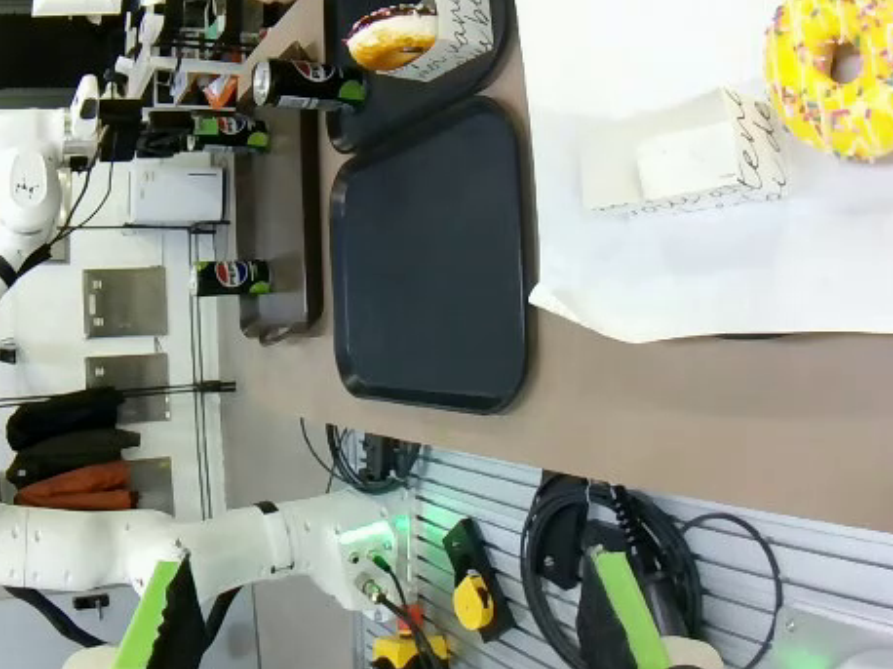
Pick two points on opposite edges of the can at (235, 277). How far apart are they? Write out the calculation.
Physical size ≈ 11.7 cm
Edges: (191, 279), (269, 276)
Apparent size = √((269 − 191)² + (279 − 276)²) = 78 px
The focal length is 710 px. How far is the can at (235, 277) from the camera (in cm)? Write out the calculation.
Distance from the camera = focal length × physical size ÷ apparent size = 710 × 11.7 ÷ 78 = 106.5 cm
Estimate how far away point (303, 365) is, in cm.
94.7
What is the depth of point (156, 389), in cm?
482.4
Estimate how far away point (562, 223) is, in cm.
44.9
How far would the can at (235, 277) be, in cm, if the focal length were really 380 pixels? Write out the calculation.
Distance from the camera = focal length × physical size ÷ apparent size = 380 × 11.7 ÷ 78 = 57.0 cm
